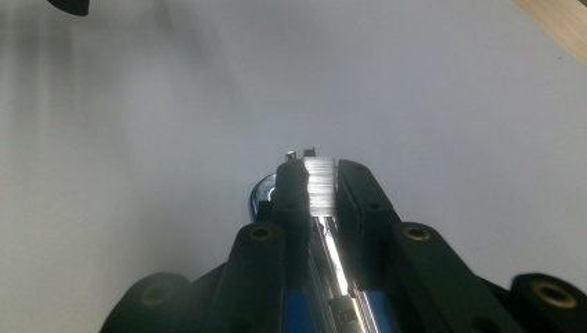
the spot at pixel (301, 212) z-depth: 7.7 cm.
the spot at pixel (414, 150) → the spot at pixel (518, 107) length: 8.7 cm.
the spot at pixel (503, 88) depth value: 21.6 cm.
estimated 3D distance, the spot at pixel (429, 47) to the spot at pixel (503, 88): 6.1 cm.
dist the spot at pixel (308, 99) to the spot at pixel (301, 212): 14.6 cm.
